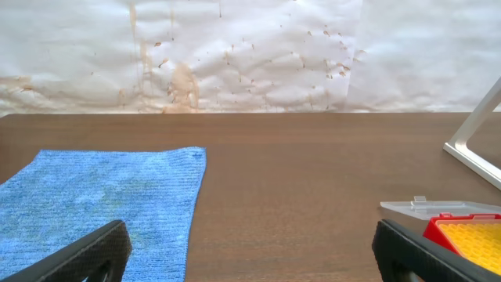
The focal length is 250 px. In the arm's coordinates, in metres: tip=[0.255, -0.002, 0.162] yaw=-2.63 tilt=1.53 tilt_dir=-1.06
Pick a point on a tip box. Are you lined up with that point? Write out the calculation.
Tip box: pixel (470, 238)
Going straight down, the gripper lands: below the picture
Error right in the picture ≈ 0.236 m
Error up in the picture ≈ 0.134 m
Picture right, in the arm's axes = (cos(yaw), sin(yaw)) = (cos(-2.63), sin(-2.63)) = (-0.872, -0.490)
Picture up, in the arm's axes = (-sin(yaw), cos(yaw)) = (0.490, -0.872)
Move = error right * picture right + error up * picture up = 0.236 * (-0.872, -0.490) + 0.134 * (0.490, -0.872) = (-0.140, -0.232) m
Goal = tip + move = (0.255, -0.002) + (-0.140, -0.232) = (0.115, -0.234) m
Distance to move = sqrt((-0.140)^2 + (-0.232)^2) = 0.271 m
Lined up (within 0.02 m)? 0.271 >= 0.02, so no
